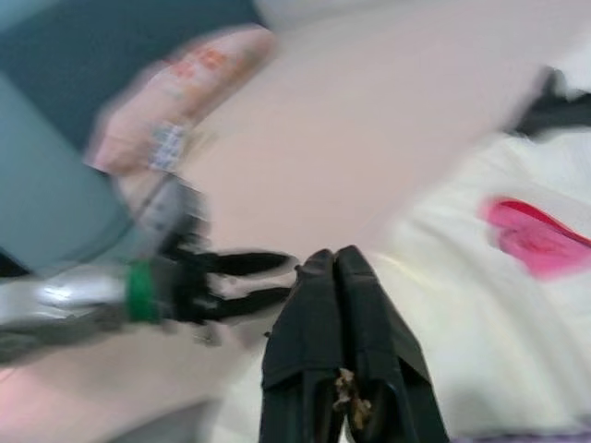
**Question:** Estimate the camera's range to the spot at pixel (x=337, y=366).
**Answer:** 6.4cm

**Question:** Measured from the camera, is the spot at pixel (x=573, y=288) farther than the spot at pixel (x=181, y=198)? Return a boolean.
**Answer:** false

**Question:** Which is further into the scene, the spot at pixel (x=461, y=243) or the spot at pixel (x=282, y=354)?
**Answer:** the spot at pixel (x=461, y=243)

